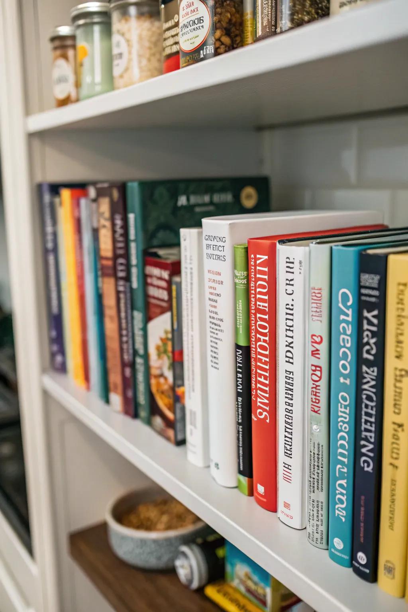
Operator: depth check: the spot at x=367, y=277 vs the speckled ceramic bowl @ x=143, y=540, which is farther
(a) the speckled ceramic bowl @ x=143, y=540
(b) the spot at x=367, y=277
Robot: a
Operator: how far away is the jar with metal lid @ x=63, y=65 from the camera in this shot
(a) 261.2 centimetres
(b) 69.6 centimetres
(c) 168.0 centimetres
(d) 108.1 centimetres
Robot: d
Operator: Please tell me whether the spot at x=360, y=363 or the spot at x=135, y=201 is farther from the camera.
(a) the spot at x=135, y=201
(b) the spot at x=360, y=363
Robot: a
